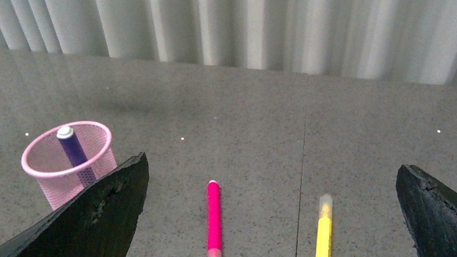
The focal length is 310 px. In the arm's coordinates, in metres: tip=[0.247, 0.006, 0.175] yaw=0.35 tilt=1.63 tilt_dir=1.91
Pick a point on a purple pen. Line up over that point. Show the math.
Purple pen: at (73, 147)
Spot straight below the gripper: below the image
Gap right in the image ~ -0.190 m
Gap up in the image ~ 0.179 m
Image right, in the arm's axes = (cos(yaw), sin(yaw)) = (cos(0.35), sin(0.35)) = (0.939, 0.343)
Image up, in the arm's axes = (-sin(yaw), cos(yaw)) = (-0.343, 0.939)
Move = gap right * image right + gap up * image up = -0.190 * (0.939, 0.343) + 0.179 * (-0.343, 0.939) = (-0.240, 0.103) m
New position = tip + move = (0.247, 0.006) + (-0.240, 0.103) = (0.007, 0.109) m
Length of the move = sqrt((-0.240)**2 + 0.103**2) = 0.261 m
Lined up before the move (within 0.02 m)? 0.261 >= 0.02, so no
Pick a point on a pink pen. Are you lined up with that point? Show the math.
Pink pen: at (212, 229)
Spot straight below the gripper: below the image
Gap right in the image ~ -0.053 m
Gap up in the image ~ 0.156 m
Image right, in the arm's axes = (cos(yaw), sin(yaw)) = (cos(0.35), sin(0.35)) = (0.939, 0.343)
Image up, in the arm's axes = (-sin(yaw), cos(yaw)) = (-0.343, 0.939)
Move = gap right * image right + gap up * image up = -0.053 * (0.939, 0.343) + 0.156 * (-0.343, 0.939) = (-0.103, 0.128) m
New position = tip + move = (0.247, 0.006) + (-0.103, 0.128) = (0.144, 0.134) m
Length of the move = sqrt((-0.103)**2 + 0.128**2) = 0.164 m
Lined up (within 0.02 m)? 0.164 >= 0.02, so no
